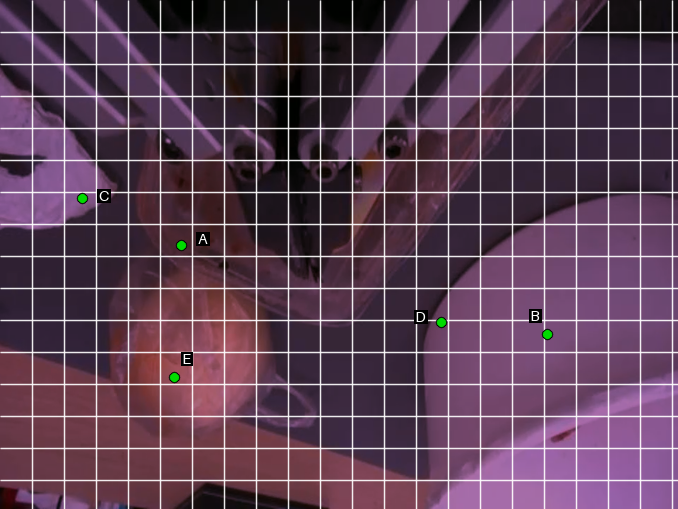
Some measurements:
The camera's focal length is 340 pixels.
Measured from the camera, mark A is 17.5 centimeters away.
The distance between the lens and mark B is 15.7 centimeters.
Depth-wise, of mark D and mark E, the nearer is mark E.
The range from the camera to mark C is 16.6 centimeters.
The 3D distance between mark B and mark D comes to 7.7 centimeters.
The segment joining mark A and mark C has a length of 4.9 centimeters.
